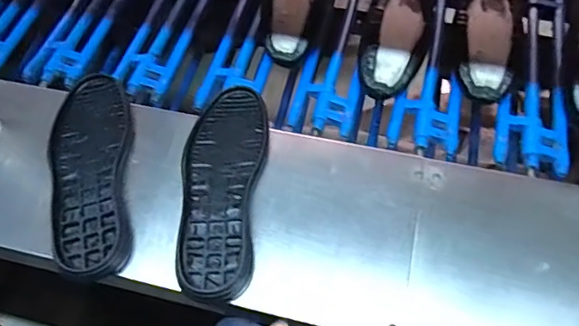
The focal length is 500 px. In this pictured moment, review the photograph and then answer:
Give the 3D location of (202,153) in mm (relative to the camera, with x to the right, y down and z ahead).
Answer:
(-113, -12, 641)

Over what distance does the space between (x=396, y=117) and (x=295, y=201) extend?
0.695ft

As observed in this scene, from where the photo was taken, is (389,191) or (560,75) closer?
(389,191)

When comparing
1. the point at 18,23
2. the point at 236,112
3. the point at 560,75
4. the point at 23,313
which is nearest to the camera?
the point at 236,112

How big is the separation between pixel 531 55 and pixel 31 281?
1360mm

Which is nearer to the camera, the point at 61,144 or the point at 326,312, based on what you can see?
the point at 326,312

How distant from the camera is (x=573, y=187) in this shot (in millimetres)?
594

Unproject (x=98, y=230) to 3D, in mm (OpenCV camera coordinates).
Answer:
(-221, 78, 576)

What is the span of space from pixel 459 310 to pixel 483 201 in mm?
139

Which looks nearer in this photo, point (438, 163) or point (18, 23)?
point (438, 163)

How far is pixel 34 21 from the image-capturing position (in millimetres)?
851

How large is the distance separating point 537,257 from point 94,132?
0.563 meters

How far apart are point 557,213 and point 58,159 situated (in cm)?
60.9

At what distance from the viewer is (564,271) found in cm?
55.0

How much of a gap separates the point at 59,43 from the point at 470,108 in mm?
731

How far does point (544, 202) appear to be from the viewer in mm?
590

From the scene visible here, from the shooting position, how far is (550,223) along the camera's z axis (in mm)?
576

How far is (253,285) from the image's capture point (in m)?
0.545

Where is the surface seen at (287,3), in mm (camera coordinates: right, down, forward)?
(-3, -236, 739)

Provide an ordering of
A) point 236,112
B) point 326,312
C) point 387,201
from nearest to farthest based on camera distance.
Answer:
point 326,312
point 387,201
point 236,112

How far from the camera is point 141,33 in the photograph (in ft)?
2.689

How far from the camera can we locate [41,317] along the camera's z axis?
133.8 cm

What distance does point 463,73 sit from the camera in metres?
0.696
